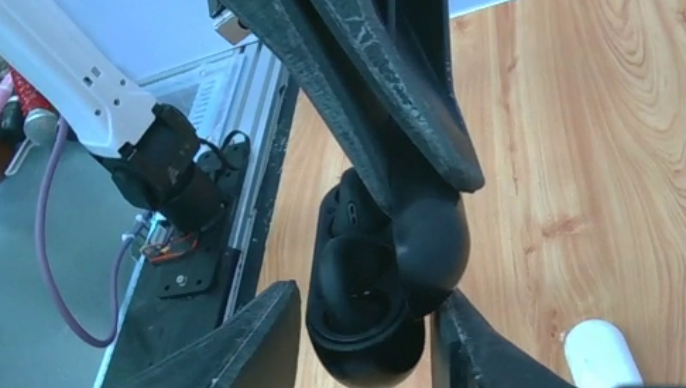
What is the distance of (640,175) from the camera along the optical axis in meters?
0.473

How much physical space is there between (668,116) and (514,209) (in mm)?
151

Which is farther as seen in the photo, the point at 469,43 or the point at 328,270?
the point at 469,43

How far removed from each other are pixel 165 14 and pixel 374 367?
825mm

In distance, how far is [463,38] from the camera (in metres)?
0.679

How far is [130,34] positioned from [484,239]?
626mm

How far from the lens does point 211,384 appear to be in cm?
8.3

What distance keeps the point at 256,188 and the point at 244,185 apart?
1.3 centimetres

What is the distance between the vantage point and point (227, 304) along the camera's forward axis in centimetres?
59.1

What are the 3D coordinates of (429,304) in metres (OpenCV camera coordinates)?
(0.017, 0.022, 0.118)

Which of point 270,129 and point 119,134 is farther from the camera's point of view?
point 270,129

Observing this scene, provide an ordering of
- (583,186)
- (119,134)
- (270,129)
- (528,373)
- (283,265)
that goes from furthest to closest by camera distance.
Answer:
(270,129) → (283,265) → (119,134) → (583,186) → (528,373)

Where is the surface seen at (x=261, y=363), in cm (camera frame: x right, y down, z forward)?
(-1.4, 3.0, 10.5)

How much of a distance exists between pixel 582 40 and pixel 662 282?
0.285m

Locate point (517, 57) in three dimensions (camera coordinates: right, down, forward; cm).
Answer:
(18.1, -14.1, 62.2)

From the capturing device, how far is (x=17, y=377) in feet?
2.142

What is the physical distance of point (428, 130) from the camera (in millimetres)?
124

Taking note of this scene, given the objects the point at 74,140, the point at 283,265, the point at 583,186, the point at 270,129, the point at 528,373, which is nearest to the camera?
the point at 528,373

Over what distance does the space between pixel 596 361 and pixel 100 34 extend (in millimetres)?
794

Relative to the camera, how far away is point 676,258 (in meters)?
0.417

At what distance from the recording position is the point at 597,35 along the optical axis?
590mm

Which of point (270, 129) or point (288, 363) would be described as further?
point (270, 129)

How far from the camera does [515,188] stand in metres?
0.520
